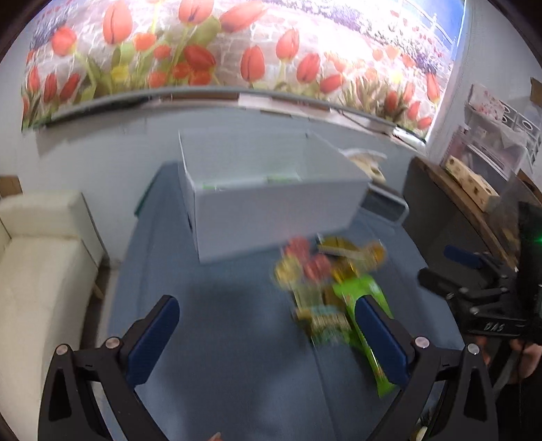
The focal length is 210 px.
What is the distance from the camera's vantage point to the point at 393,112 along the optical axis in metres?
0.592

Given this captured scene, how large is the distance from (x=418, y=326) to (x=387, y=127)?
0.687 m

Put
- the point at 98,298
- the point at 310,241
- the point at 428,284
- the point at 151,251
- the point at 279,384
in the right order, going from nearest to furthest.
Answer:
the point at 428,284 → the point at 279,384 → the point at 151,251 → the point at 310,241 → the point at 98,298

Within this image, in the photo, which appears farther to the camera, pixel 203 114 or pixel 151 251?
pixel 203 114

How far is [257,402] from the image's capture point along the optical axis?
0.163 m

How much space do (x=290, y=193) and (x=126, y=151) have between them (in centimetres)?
53.7

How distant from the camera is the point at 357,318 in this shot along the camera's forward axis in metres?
0.105

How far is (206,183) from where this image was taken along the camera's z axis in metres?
0.428

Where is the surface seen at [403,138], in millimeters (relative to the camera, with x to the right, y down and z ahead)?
(554, -354, 727)

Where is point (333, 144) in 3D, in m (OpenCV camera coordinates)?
(0.193, -0.238, 0.618)

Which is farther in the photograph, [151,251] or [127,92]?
[127,92]

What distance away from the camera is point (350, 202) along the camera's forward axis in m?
0.350

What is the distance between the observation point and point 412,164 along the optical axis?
27.64 inches

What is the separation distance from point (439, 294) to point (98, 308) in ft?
3.536

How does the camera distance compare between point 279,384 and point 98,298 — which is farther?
point 98,298

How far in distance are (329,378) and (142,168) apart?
26.85 inches

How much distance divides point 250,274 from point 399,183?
769mm

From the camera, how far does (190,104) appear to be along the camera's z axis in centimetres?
47.5

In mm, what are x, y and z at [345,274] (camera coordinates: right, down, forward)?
(110, 79, 294)

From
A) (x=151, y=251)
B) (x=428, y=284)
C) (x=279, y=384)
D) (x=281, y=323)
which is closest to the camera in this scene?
(x=428, y=284)

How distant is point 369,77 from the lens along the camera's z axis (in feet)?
1.596

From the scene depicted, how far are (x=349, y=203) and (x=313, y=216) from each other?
76mm

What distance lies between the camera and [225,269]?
28.6 cm
